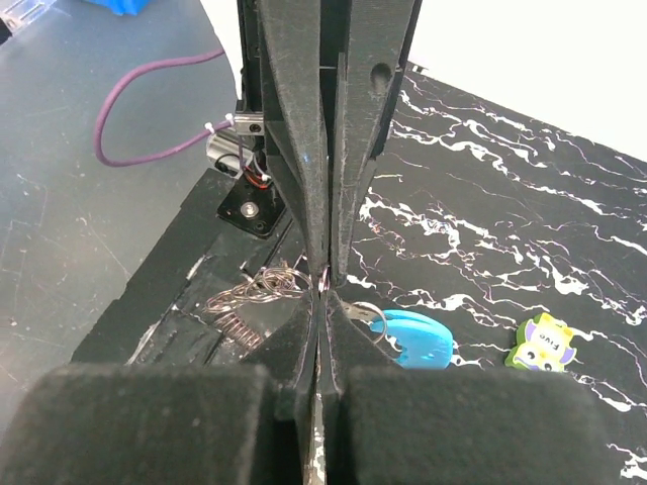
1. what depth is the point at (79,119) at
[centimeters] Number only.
51.5
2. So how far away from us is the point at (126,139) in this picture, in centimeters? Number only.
50.5
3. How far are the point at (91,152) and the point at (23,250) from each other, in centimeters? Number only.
14.3
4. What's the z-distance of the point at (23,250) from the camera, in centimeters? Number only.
43.2
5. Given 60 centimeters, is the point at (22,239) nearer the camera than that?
yes
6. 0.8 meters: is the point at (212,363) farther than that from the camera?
no
